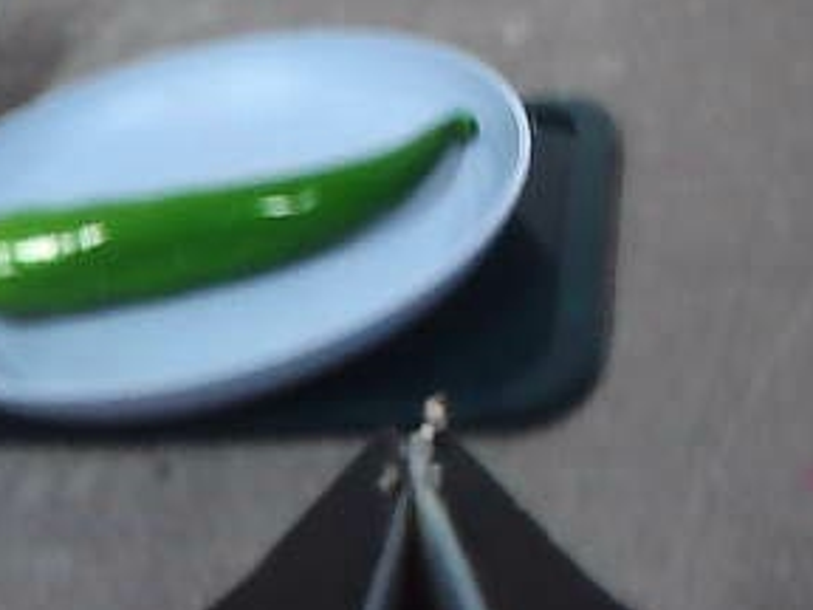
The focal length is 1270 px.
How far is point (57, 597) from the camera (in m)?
0.29
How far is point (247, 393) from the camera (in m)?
0.32
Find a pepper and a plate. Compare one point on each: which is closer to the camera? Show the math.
Pepper: at (60, 261), depth ≈ 35.9 cm
Plate: at (235, 108), depth ≈ 45.2 cm
Depths: 35.9 < 45.2
Closer: pepper
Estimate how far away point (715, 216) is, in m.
0.38
